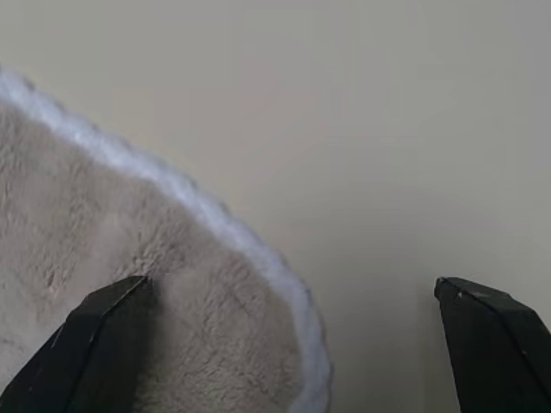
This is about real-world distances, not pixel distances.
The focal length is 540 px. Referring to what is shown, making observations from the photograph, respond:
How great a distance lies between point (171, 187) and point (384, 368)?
0.076 metres

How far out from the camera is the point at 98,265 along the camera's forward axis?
13.8 cm

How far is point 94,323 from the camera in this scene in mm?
95

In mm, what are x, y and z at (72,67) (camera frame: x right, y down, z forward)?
(-59, -40, 155)

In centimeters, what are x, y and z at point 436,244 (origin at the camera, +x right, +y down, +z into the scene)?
(4.6, 1.2, 16.0)

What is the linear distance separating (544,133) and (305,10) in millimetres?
86

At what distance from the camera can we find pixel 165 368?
0.436 ft

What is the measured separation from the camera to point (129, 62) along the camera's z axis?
6.28 inches

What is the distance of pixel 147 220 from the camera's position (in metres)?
0.145

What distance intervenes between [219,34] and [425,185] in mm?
77

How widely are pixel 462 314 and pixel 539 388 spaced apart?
0.108 feet

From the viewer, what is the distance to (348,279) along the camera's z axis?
151 mm

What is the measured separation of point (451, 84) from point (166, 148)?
93mm

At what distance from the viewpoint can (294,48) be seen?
173 mm

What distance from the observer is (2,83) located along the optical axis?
0.149 metres

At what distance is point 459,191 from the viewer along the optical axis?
0.549ft

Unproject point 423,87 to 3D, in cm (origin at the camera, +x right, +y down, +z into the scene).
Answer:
(4.7, -3.7, 17.8)

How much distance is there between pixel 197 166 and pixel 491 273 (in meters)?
0.090

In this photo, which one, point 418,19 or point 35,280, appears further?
point 418,19
